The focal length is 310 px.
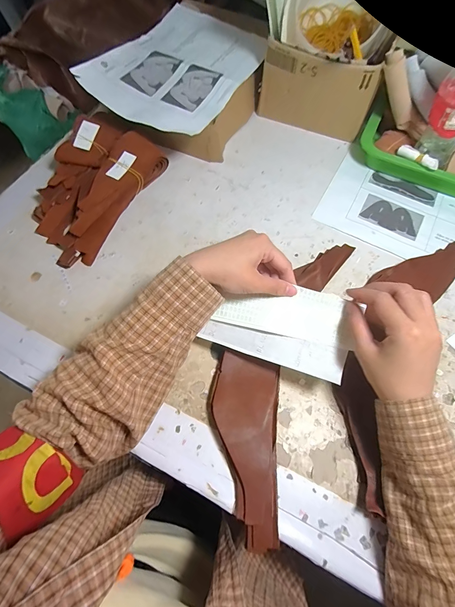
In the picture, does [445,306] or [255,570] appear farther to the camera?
[445,306]

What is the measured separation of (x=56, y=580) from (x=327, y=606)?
796 mm

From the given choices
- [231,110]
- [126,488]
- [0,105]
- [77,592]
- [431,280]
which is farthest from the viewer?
[0,105]

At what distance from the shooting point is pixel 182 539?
388 mm

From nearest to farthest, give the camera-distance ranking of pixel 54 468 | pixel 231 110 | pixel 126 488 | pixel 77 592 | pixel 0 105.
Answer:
pixel 77 592
pixel 54 468
pixel 126 488
pixel 231 110
pixel 0 105

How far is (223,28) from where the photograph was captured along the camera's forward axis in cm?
54.4

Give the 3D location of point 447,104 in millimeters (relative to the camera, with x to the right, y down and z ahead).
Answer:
(288, -260, 403)

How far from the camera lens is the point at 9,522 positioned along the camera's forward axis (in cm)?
22.5

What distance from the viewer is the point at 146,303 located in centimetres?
29.4

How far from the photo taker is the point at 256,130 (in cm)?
55.4

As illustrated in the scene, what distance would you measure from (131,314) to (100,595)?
0.657 feet

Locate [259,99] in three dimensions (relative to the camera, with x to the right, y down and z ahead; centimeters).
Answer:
(5.6, -35.5, 53.6)

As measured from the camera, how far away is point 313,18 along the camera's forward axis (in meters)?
0.496

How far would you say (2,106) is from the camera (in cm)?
93.7

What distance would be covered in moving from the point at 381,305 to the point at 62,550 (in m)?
0.312

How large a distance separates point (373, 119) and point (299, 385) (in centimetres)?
46.1

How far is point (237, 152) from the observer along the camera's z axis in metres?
0.530

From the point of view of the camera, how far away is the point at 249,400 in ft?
1.115

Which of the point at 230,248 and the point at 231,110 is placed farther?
the point at 231,110

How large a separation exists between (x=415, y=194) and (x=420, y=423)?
1.274ft

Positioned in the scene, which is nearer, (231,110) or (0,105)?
(231,110)

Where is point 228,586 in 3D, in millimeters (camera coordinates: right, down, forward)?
(1, 221, 240)

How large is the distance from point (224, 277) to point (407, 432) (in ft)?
0.703
